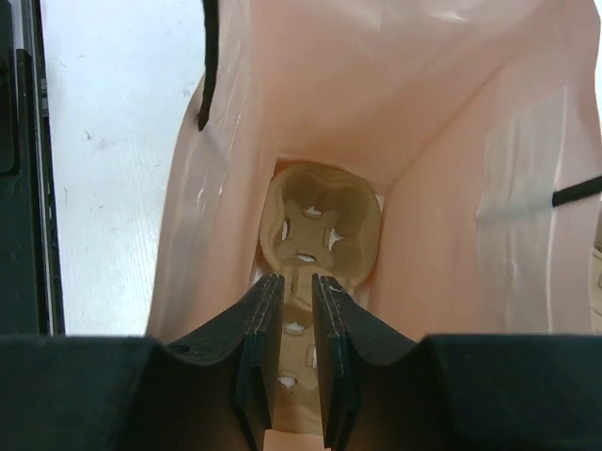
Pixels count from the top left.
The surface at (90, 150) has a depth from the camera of 36.5 cm.
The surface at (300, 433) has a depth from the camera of 27.4 cm.
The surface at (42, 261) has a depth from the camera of 34.2 cm.
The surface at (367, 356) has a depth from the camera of 6.9 cm.
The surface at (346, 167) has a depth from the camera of 31.1 cm.
